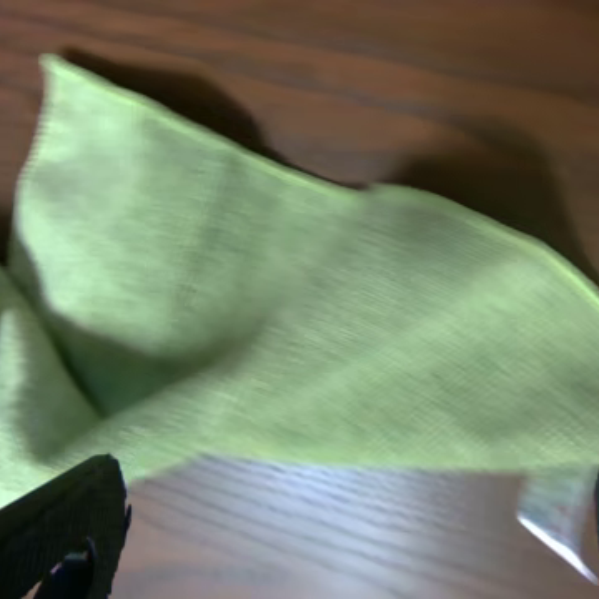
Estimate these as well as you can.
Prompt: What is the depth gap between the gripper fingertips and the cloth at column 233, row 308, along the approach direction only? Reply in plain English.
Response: Looks like 4.5 in.

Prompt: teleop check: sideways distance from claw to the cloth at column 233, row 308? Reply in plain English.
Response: Roughly 1.8 in to the left.

